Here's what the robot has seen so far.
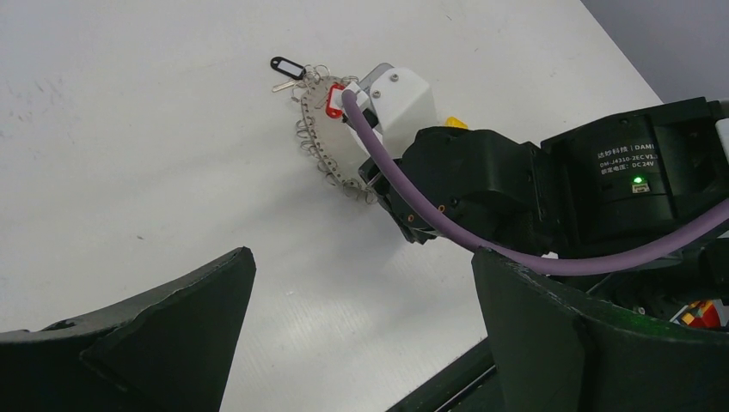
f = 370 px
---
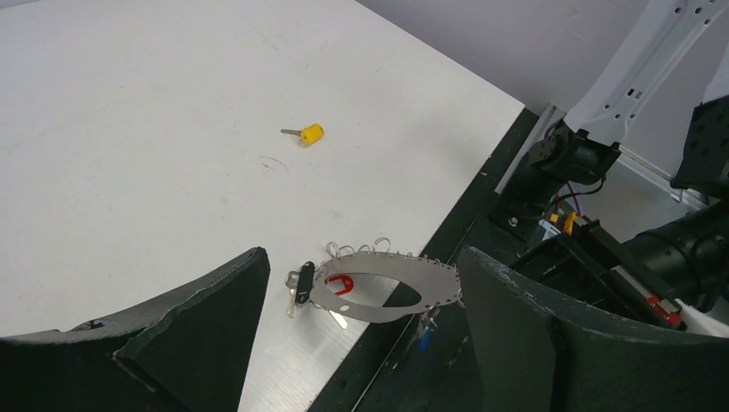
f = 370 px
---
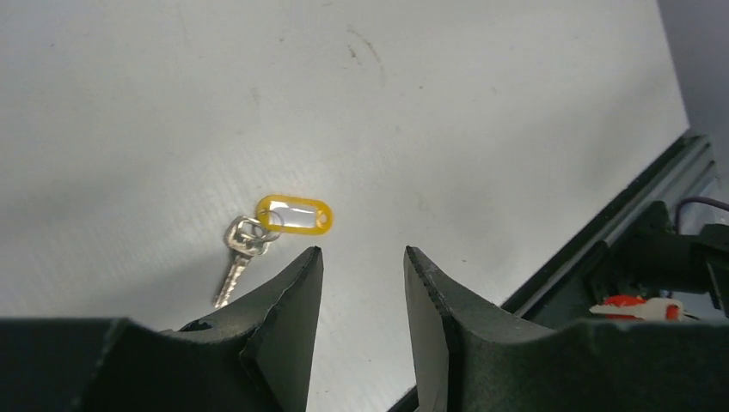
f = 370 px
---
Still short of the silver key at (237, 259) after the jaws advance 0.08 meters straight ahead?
no

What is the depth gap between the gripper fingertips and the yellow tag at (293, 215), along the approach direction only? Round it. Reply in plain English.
0.07 meters or so.

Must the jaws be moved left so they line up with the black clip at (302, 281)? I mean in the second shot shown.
yes

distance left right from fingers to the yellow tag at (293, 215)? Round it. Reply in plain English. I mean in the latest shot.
Probably 0.05 meters to the left.

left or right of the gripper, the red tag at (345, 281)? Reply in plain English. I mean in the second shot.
For the red tag at (345, 281), it's left.

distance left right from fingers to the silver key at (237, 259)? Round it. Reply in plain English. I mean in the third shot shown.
Around 0.08 meters to the left.

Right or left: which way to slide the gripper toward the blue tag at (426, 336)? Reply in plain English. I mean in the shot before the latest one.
right

